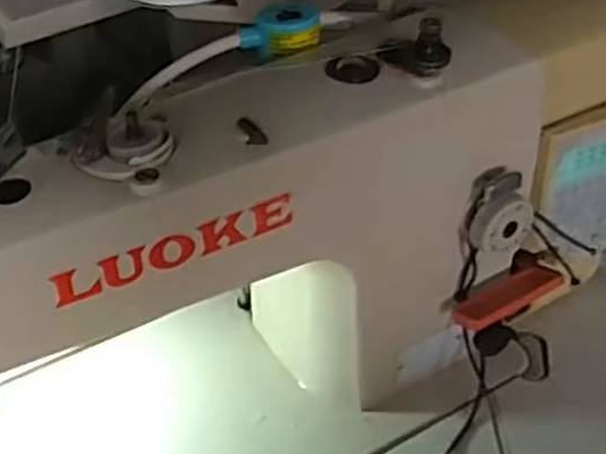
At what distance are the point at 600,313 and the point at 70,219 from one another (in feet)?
1.298

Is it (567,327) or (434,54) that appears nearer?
(434,54)

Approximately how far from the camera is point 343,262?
477mm

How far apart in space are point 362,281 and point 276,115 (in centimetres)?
12.3

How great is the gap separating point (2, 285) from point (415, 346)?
0.292 m

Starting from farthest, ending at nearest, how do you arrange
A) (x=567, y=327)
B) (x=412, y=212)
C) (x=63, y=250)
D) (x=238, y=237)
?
(x=567, y=327), (x=412, y=212), (x=238, y=237), (x=63, y=250)

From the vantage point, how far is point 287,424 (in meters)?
0.542

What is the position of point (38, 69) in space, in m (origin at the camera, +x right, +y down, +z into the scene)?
(-0.799, -0.472, 2.368)

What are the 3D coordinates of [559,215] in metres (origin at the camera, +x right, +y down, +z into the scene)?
(0.160, -0.009, 0.549)

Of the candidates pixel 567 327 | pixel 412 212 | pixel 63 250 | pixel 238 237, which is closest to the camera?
pixel 63 250

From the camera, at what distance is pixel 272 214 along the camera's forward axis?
42.1 cm

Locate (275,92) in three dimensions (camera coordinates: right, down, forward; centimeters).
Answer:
(-1.5, -7.2, 43.3)

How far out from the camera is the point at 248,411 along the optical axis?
0.552 meters

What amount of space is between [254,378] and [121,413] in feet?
0.304

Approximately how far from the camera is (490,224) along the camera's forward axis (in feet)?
1.605

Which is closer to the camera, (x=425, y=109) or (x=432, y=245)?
(x=425, y=109)

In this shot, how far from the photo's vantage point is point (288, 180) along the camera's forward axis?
419 mm

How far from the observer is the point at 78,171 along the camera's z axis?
0.392 meters

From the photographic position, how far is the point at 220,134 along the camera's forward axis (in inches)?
16.23

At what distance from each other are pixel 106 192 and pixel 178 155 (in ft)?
0.136

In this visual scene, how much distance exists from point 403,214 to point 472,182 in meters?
0.047

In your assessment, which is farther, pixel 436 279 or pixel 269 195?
pixel 436 279

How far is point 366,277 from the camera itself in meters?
0.495
